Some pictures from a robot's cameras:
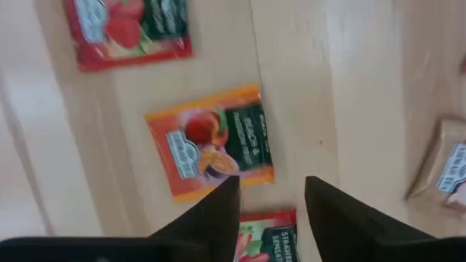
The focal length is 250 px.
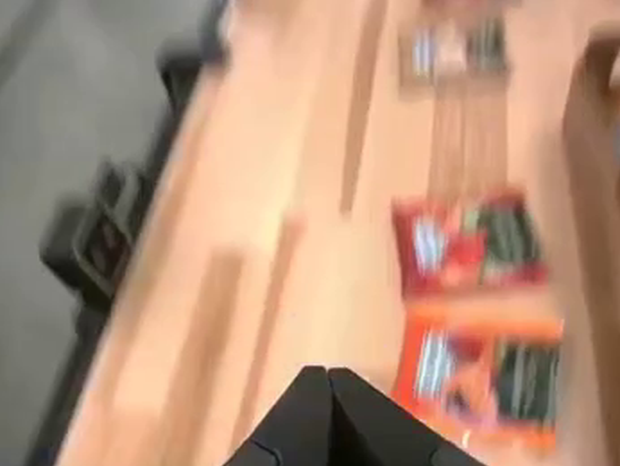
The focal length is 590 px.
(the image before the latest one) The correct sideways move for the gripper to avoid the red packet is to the right.
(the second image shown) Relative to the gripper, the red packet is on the right.
